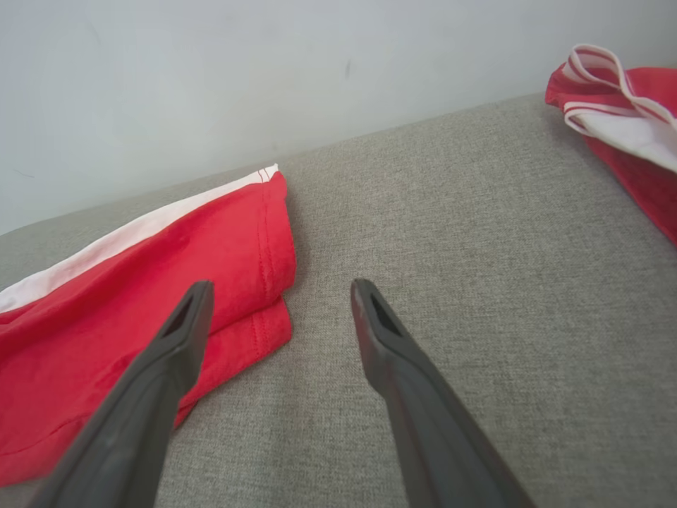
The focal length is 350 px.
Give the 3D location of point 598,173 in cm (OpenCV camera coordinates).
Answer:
(10.6, -3.3, 15.4)

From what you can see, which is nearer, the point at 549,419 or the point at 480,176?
the point at 549,419

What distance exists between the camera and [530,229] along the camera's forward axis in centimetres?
13.8

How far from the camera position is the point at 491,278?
0.411ft

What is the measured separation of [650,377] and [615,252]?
0.04 meters

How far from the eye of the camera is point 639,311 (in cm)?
11.3

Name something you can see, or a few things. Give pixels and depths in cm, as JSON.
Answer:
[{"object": "cushion", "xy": [654, 133], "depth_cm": 12.6}]

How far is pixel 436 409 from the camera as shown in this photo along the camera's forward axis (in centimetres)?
6.7

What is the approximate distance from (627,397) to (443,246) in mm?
68

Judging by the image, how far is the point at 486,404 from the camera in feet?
0.33

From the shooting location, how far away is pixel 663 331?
10.8 cm

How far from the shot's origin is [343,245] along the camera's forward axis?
0.513ft

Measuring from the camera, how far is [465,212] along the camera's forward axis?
0.15 meters

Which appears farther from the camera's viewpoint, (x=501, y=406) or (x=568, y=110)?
(x=568, y=110)

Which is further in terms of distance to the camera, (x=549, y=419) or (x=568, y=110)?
(x=568, y=110)

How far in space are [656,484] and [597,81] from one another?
0.491 feet

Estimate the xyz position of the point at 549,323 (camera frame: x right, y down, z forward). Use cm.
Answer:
(6.4, 2.1, 11.3)

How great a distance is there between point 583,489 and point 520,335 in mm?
40
